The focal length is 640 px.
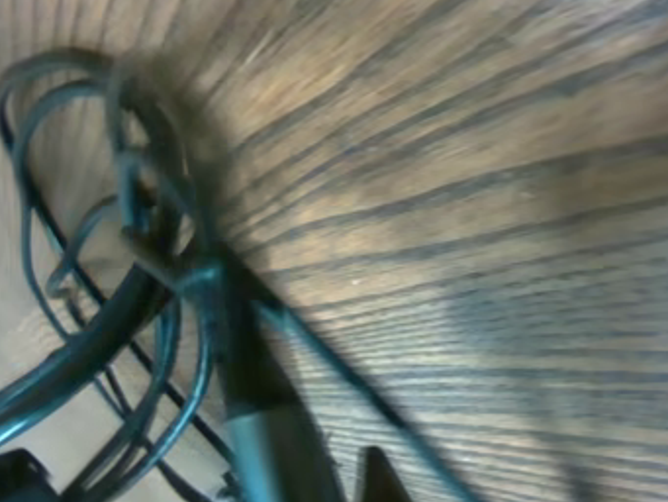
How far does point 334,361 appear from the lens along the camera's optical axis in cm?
16.7

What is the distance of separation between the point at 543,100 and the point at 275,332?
0.118 meters

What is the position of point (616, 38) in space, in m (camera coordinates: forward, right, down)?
(0.069, 0.031, -0.024)

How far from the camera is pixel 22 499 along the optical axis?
7.11 inches

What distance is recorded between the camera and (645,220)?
0.081 m

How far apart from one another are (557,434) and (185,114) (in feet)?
0.336

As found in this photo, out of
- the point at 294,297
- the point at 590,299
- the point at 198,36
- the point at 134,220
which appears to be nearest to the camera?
the point at 590,299

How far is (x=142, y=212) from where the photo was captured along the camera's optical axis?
17.8 cm

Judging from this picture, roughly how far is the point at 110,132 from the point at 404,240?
0.095m

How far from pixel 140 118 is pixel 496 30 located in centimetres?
10.0

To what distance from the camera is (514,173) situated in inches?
3.56

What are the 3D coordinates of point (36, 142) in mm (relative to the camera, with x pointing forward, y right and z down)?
(221, -103, -38)

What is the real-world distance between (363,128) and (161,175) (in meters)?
0.074

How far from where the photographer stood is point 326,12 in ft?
0.315

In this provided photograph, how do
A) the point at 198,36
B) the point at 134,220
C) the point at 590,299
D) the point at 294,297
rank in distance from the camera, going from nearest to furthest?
the point at 590,299 → the point at 198,36 → the point at 294,297 → the point at 134,220

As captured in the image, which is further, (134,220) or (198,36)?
(134,220)

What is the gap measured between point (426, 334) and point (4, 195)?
0.802ft

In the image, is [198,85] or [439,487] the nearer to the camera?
[198,85]

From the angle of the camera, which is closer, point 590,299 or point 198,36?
point 590,299

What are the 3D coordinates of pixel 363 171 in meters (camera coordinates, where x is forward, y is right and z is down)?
(0.112, 0.005, -0.014)

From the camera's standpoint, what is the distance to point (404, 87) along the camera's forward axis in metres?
0.094

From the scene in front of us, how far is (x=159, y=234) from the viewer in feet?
0.579

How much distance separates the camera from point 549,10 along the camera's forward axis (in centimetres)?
7.2
